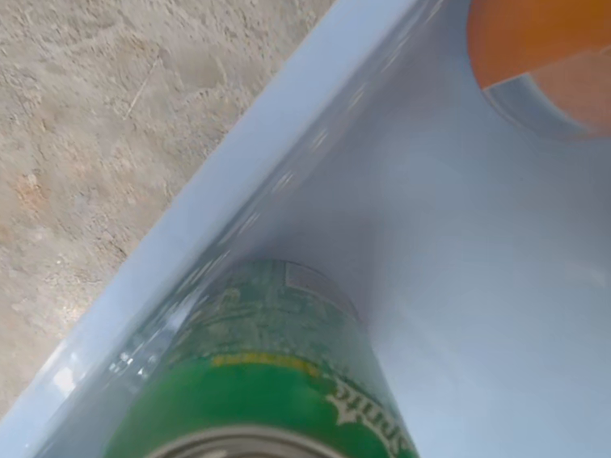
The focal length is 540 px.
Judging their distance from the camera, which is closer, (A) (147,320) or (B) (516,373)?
(A) (147,320)

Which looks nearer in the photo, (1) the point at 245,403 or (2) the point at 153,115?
(1) the point at 245,403

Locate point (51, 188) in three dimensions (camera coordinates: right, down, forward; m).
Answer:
(-0.096, -0.014, 0.194)

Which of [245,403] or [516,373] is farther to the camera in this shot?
[516,373]

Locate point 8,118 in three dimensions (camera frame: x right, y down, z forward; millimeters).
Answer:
(-111, -38, 191)

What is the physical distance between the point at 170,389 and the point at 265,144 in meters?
0.047

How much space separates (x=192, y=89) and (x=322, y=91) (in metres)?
0.097

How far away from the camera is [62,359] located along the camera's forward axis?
113 millimetres

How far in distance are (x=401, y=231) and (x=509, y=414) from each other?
0.073 meters

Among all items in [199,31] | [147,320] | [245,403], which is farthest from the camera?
[199,31]

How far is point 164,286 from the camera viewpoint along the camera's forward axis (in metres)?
0.112

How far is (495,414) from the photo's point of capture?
0.666 ft

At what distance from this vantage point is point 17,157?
7.56 inches

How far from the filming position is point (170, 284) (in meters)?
0.113

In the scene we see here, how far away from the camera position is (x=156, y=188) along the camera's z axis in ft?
0.636

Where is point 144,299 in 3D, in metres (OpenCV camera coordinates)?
(-0.035, 0.014, 0.112)

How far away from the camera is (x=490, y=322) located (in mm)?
198

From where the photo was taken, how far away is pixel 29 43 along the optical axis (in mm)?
188

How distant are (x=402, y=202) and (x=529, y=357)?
2.65 inches

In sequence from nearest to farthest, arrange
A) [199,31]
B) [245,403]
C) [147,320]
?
[245,403] < [147,320] < [199,31]

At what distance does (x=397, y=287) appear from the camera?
197 mm

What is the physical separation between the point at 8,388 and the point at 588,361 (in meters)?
0.215

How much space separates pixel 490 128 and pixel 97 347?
0.460ft
